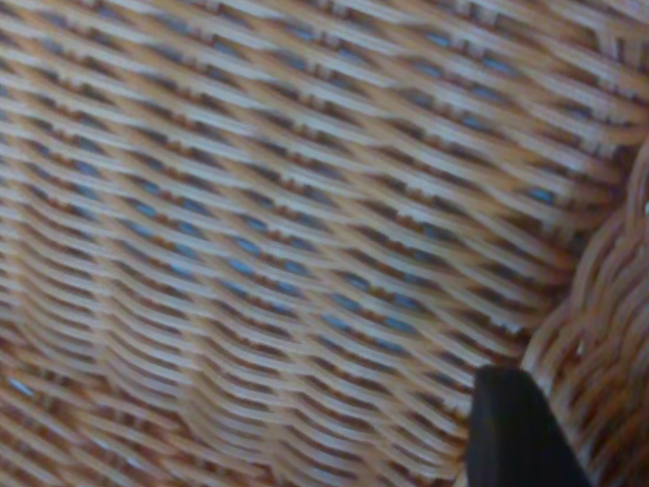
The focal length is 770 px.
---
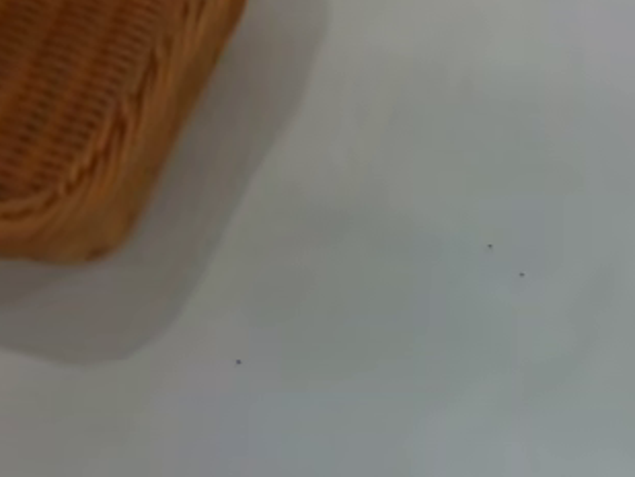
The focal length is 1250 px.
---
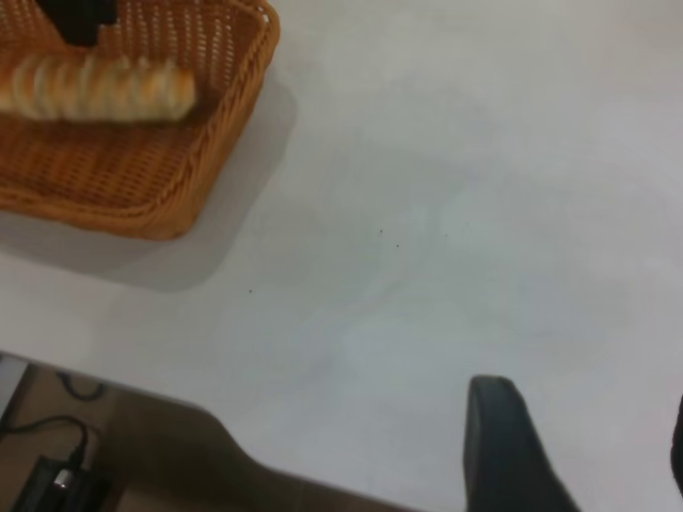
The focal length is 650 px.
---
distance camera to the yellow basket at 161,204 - 36.8 cm.
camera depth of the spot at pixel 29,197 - 38.0 cm.
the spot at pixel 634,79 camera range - 51.2 cm.
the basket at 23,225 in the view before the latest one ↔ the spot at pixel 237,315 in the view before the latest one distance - 10.2 cm.
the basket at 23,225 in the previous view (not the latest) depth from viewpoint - 37.0 cm.
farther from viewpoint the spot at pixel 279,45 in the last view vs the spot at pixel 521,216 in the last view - The spot at pixel 279,45 in the last view.
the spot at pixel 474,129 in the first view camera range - 14.2 cm.
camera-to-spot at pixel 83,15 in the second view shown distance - 51.2 cm.
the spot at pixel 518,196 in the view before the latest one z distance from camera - 46.4 cm.
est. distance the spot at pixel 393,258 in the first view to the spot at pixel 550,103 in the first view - 4.4 cm.
